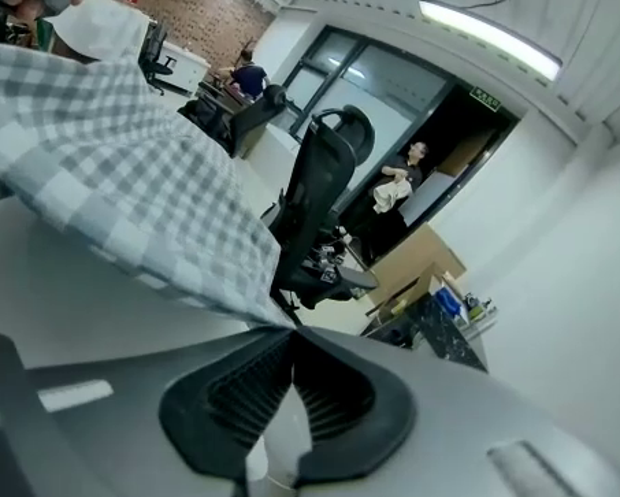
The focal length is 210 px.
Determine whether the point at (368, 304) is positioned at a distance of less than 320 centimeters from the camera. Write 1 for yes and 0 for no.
1
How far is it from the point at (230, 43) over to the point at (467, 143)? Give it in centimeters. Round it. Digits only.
460
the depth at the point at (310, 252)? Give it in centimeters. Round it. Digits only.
97
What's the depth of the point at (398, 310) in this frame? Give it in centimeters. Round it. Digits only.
162
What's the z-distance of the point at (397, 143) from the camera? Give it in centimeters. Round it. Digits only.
230
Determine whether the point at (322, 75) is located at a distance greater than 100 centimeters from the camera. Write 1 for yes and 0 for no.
1
